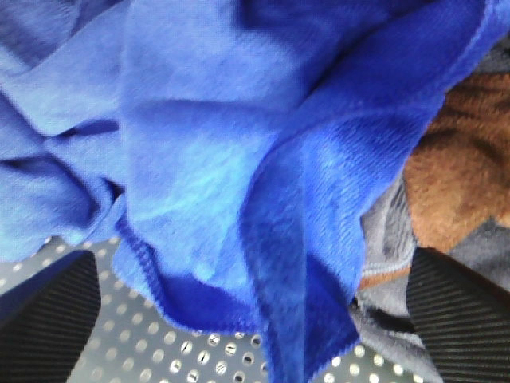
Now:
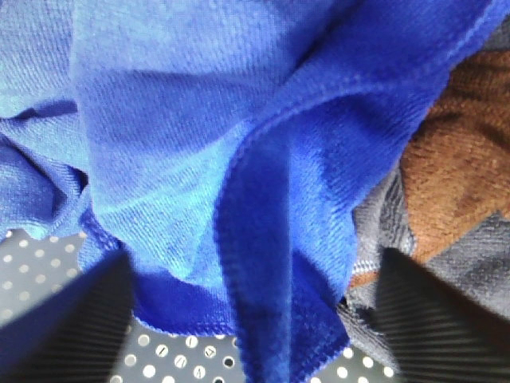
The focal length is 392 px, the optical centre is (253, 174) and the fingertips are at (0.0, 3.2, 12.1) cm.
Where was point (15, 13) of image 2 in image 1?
[71, 51]
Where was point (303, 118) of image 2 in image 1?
[314, 136]
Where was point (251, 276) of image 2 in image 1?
[271, 273]
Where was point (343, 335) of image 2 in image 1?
[354, 332]
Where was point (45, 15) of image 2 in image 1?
[96, 52]
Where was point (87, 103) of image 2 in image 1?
[129, 126]
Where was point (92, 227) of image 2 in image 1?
[127, 233]
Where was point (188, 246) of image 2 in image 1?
[211, 250]
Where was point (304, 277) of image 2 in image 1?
[318, 278]
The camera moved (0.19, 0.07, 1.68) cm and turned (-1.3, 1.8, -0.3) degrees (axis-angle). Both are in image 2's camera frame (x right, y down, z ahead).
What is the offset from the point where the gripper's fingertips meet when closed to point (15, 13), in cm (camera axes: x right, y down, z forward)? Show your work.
In image 1: (71, 51)
Lens distortion: small
Without the rotation = (71, 51) rotated by (1.3, -1.8, 0.3) degrees = (55, 38)
Disparity in x = 55 - 15 = 40 px
Pixels from centre = 55 - 253 = -198 px
Depth = (focal length * move right - pixels from centre * move ahead) / disparity = (392 * 0.19 - (-198) * 1.68) / 40 = (74.48 - (-332.64)) / 40 = 407.12 / 40 = 10.2 cm
Right of the camera = (x - centre x) * depth / focal length = (15 - 253) * 10.2 / 392 = -6.2 cm
Down from the camera = (y - centre y) * depth / focal length = (13 - 174) * 10.2 / 392 = -4.2 cm
Offset = (right, down, depth) - fingertips = (-6.2, -4.2, 10.2) - (0.0, 3.2, 12.1) = (-6.2, -7.4, -1.9) cm
Between the fingers? no
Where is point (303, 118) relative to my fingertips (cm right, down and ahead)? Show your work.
In image 1: (314, 136)
Lens distortion: small
Without the rotation = (314, 136) rotated by (1.3, -1.8, 0.3) degrees = (302, 127)
Disparity in y = 127 - 118 = 9 px, too small to triangulate
Depth: about 11.6 cm
Right of the camera = (x - centre x) * depth / focal length = (303 - 253) * 11.6 / 392 = 1.5 cm
Down from the camera = (y - centre y) * depth / focal length = (118 - 174) * 11.6 / 392 = -1.7 cm
Offset = (right, down, depth) - fingertips = (1.5, -1.7, 11.6) - (0.0, 3.2, 12.1) = (1.5, -4.9, -0.5) cm
Between the fingers? no
